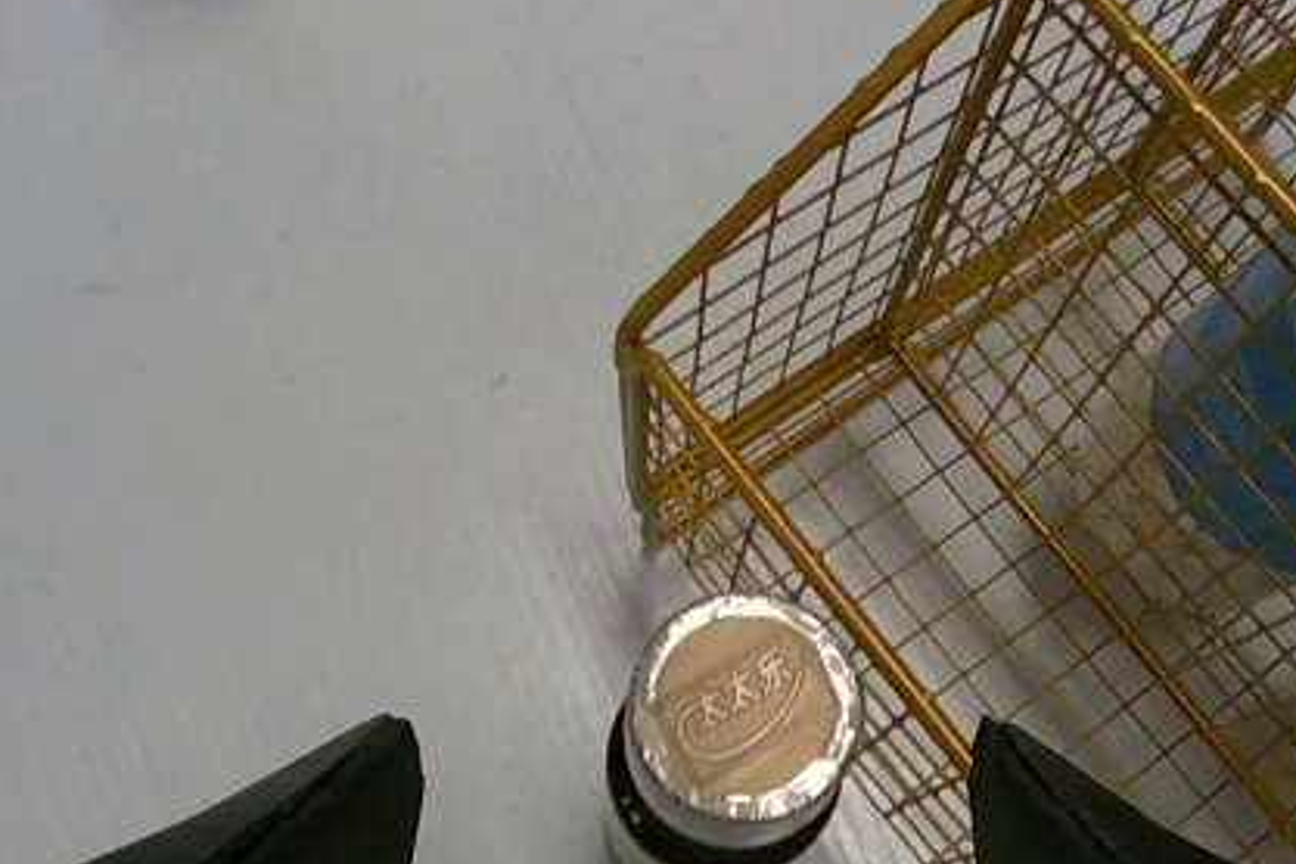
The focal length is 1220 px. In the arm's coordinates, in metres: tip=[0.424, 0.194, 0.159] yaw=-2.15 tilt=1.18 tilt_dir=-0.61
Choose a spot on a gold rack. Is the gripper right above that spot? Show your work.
Gold rack: at (992, 411)
Spot straight below the gripper: (692, 750)
Error right in the picture ≈ 0.073 m
Error up in the picture ≈ 0.102 m
Picture right, in the arm's axes = (cos(yaw), sin(yaw)) = (cos(-2.15), sin(-2.15)) = (-0.547, -0.837)
Picture up, in the arm's axes = (-sin(yaw), cos(yaw)) = (0.837, -0.547)
Move = error right × picture right + error up × picture up = 0.073 × (-0.547, -0.837) + 0.102 × (0.837, -0.547) = (0.045, -0.117) m
Goal = tip + move = (0.424, 0.194) + (0.045, -0.117) = (0.469, 0.077) m
Distance to move = √(0.045² + (-0.117)²) = 0.125 m
Lined up (within 0.02 m)? 0.125 ≥ 0.02, so no
